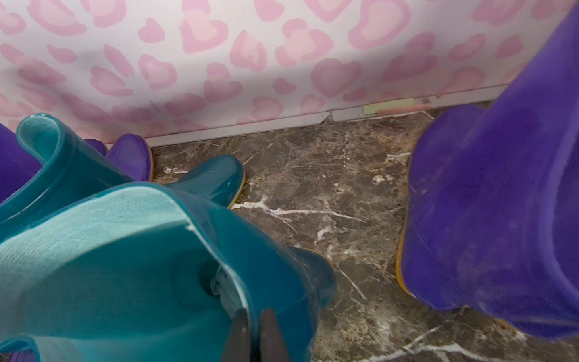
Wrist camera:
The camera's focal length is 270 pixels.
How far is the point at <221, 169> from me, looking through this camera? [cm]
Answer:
40.6 centimeters
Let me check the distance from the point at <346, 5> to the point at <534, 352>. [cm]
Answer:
39.7 centimeters
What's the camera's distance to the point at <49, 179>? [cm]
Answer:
16.2 centimeters
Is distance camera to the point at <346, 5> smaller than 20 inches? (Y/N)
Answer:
Y
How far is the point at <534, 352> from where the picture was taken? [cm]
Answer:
32.0 centimeters
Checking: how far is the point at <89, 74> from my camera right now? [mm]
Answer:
374 millimeters
